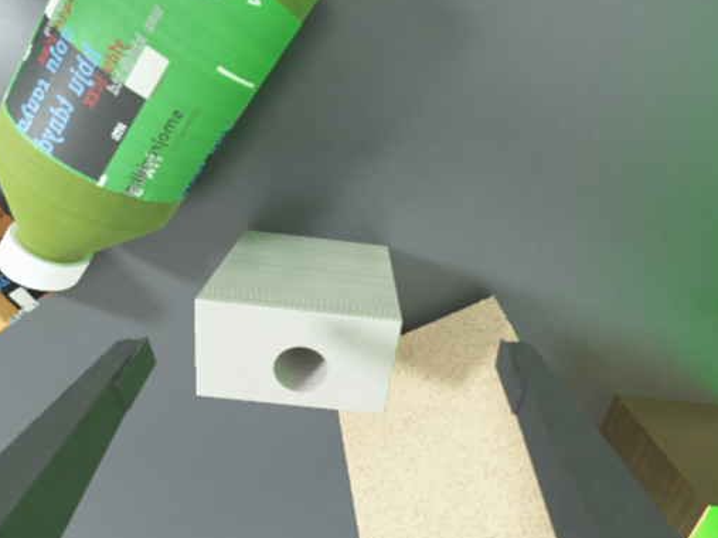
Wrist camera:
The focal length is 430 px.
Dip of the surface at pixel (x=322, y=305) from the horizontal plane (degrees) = 90
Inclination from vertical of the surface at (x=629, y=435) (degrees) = 0
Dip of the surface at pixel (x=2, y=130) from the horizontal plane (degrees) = 39
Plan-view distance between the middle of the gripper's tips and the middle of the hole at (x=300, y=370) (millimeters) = 36
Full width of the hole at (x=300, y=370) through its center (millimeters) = 20
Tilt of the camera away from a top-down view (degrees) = 24
